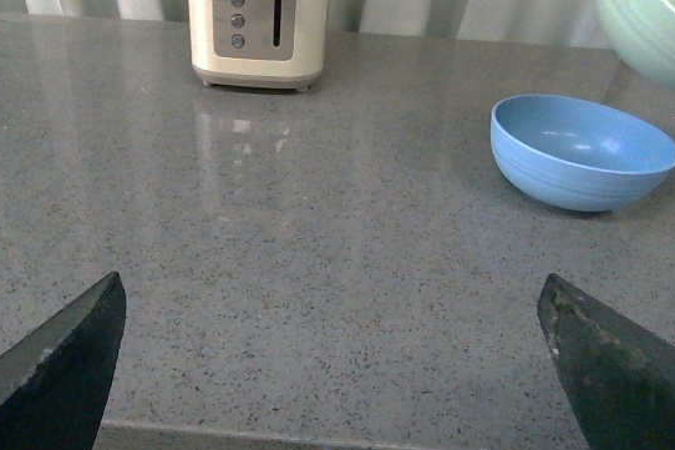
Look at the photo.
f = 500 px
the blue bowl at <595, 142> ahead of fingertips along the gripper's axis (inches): 12.4
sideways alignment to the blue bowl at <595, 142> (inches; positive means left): -10.5
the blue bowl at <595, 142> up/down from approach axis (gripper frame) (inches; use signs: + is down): 4.4
